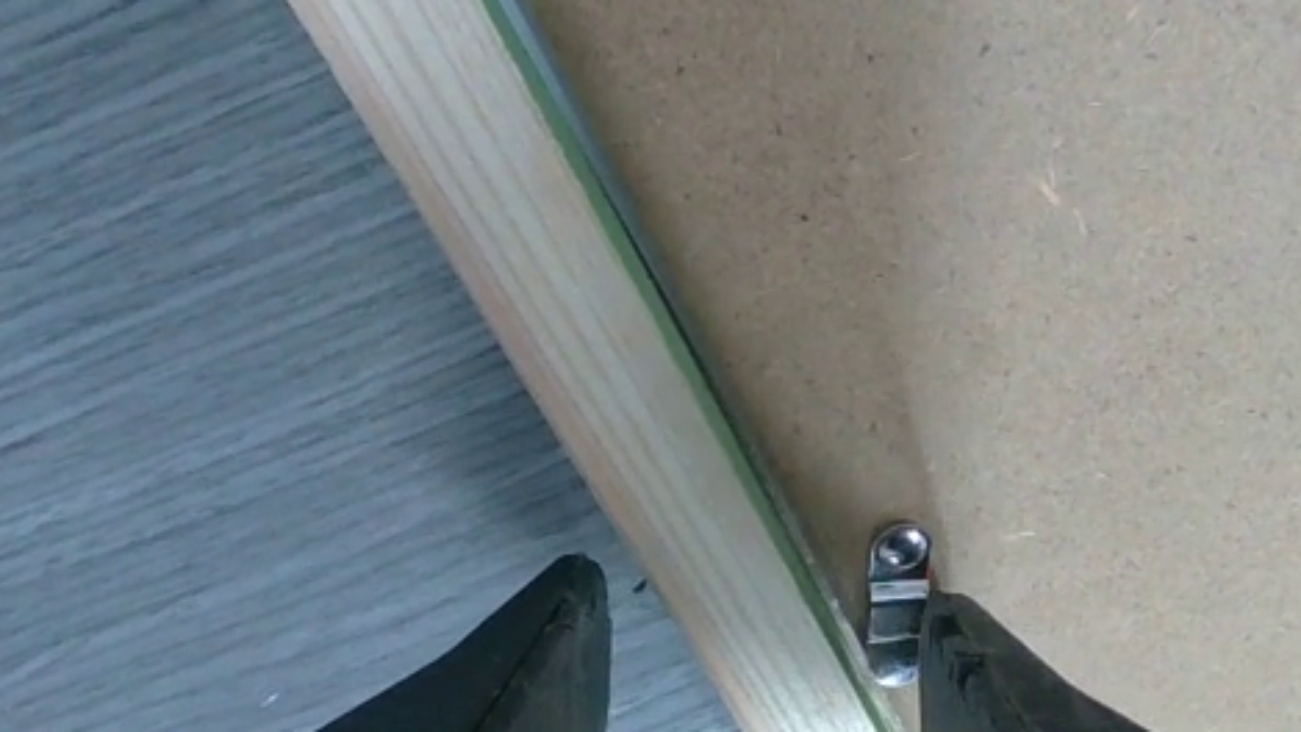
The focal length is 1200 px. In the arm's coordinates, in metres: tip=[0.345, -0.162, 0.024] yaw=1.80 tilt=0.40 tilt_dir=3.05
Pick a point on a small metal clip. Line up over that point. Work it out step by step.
Small metal clip: pixel (900, 544)
Spot straight below the gripper: (765, 610)
Offset right in the image: about 0.018 m
Offset up in the image: about 0.006 m
Image right, in the arm's axes = (cos(yaw), sin(yaw)) = (cos(1.80), sin(1.80)) = (-0.227, 0.974)
Image up, in the arm's axes = (-sin(yaw), cos(yaw)) = (-0.974, -0.227)
Move = offset right * image right + offset up * image up = 0.018 * (-0.227, 0.974) + 0.006 * (-0.974, -0.227) = (-0.010, 0.016) m
Goal = tip + move = (0.345, -0.162) + (-0.010, 0.016) = (0.335, -0.146) m
Distance to move = sqrt((-0.010)^2 + 0.016^2) = 0.019 m
Already lined up (within 0.02 m)? 0.019 < 0.02, so yes
